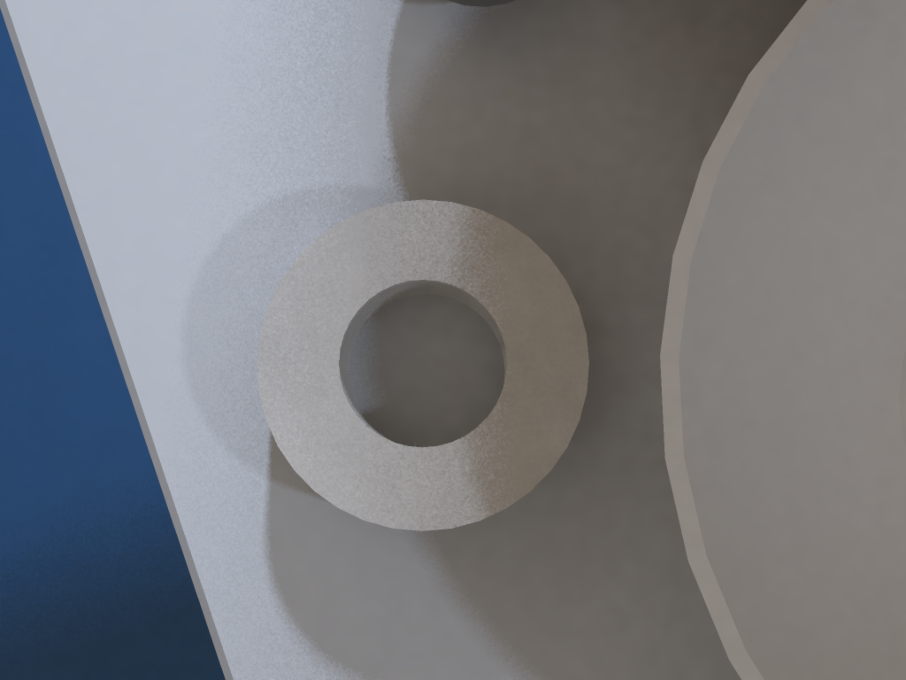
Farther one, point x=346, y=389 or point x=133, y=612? point x=133, y=612
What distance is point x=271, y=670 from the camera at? 24.8 cm
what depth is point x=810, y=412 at 24.1 cm
